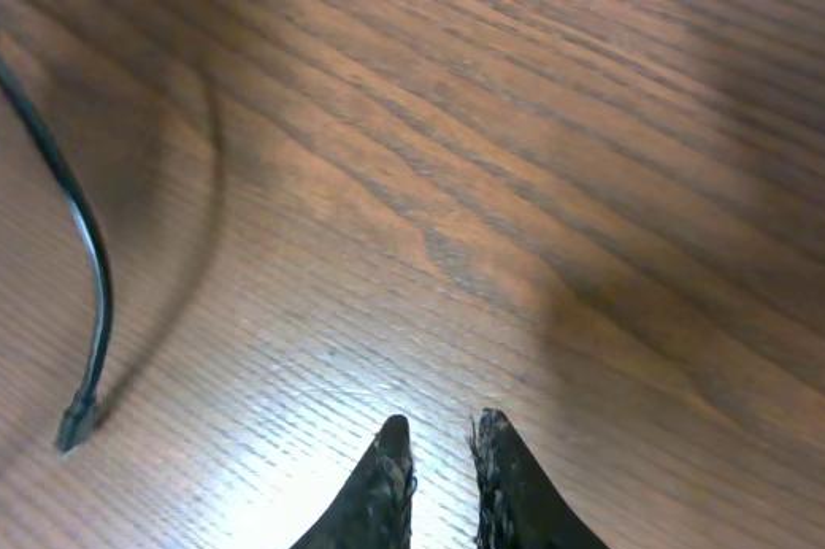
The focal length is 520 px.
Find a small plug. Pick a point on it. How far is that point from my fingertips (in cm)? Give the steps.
Where the fingertips would meet: at (432, 472), depth: about 9.5 cm
Small plug: at (80, 414), depth: about 18.7 cm
Ahead = object depth - fingertip depth = 18.7 - 9.5 = 9.2 cm
Right of the fingertips: about -12.9 cm
Down from the fingertips: about 1.3 cm
Straight-line distance = sqrt(ahead^2 + right^2 + down^2) = sqrt(9.2^2 + (-12.9)^2 + 1.3^2) = 15.9 cm
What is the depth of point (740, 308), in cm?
15.4
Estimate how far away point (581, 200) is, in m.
0.165
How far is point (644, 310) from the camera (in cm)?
15.8
